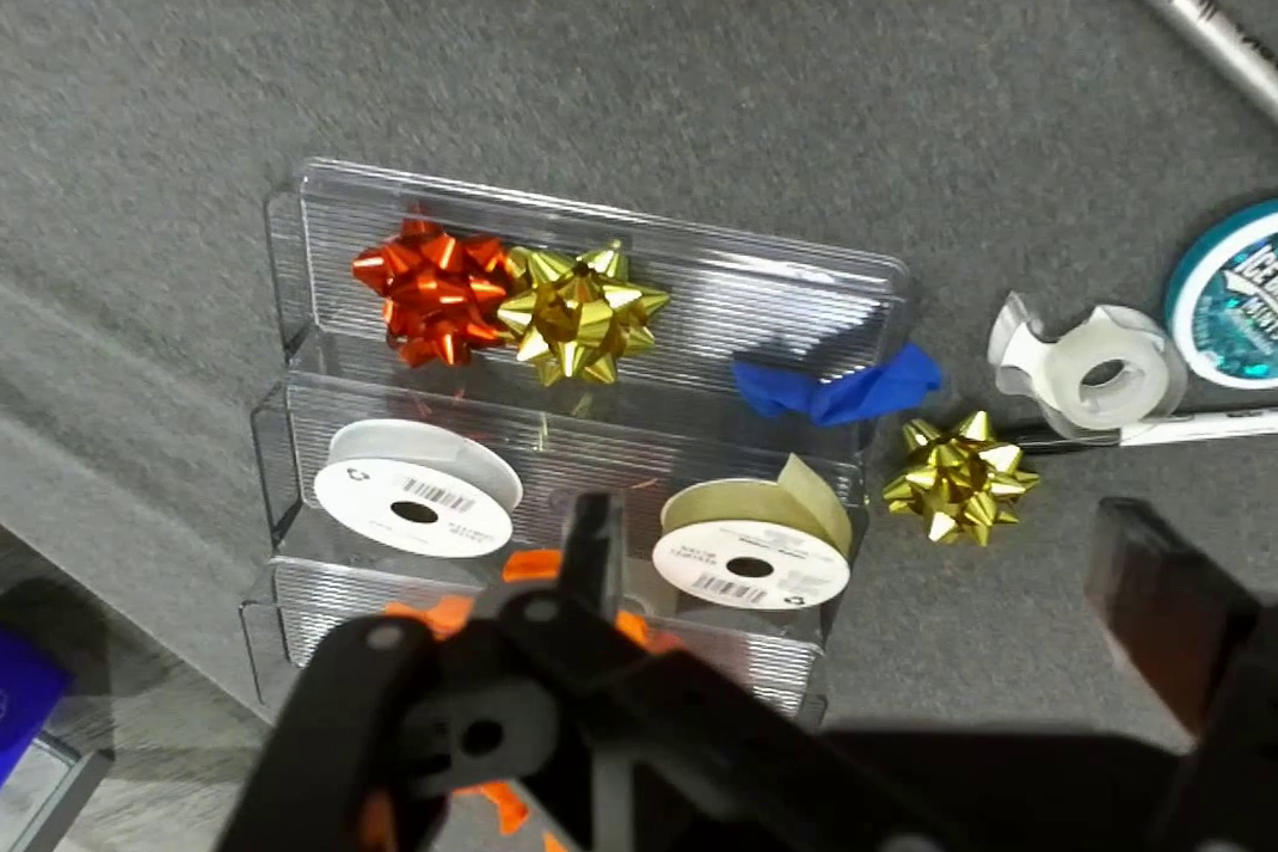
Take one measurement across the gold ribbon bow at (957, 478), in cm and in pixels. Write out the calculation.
True size ≈ 6.1 cm
Opposite edges: (926, 535), (988, 422)
Apparent size = √((988 - 926)² + (535 - 422)²) = 129 px
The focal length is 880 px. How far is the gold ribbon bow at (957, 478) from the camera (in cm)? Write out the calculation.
Distance = focal length · true size / apparent size = 880 · 6.1 / 129 = 41.6 cm
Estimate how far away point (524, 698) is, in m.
0.11
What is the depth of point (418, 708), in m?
0.10
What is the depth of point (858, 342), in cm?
38.0
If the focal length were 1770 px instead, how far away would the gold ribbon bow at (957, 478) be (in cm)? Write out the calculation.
Distance = focal length · true size / apparent size = 1770 · 6.1 / 129 = 83.7 cm
